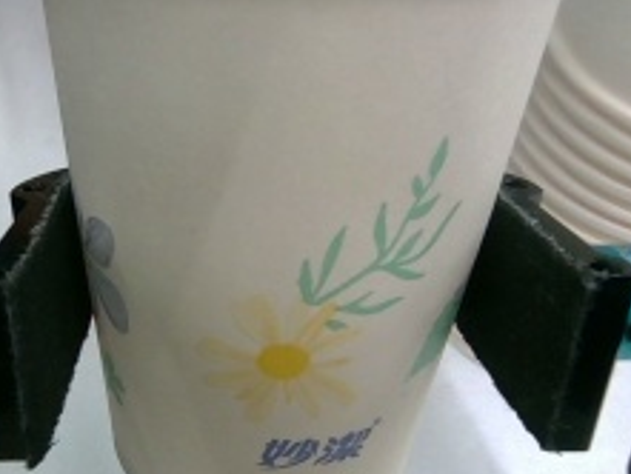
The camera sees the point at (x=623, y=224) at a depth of 0.155 m.
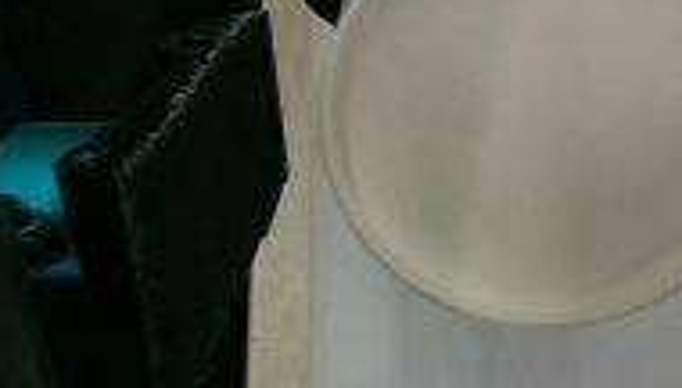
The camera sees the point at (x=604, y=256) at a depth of 0.106 m.
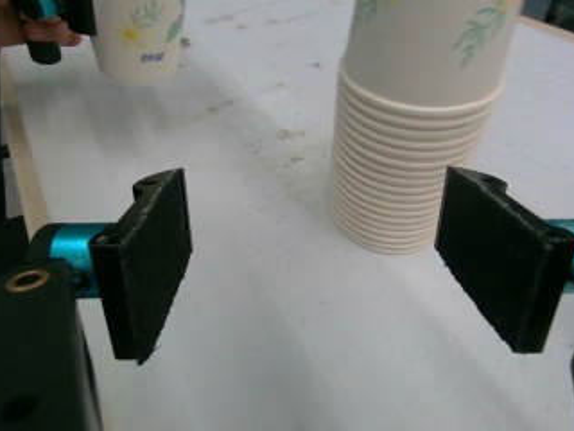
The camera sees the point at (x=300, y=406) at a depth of 0.168 m.
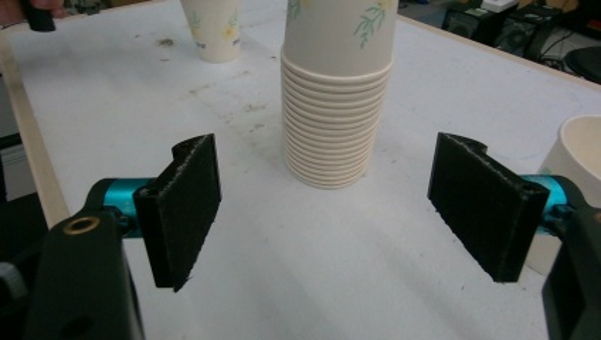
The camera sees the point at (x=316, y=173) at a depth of 0.228 m.
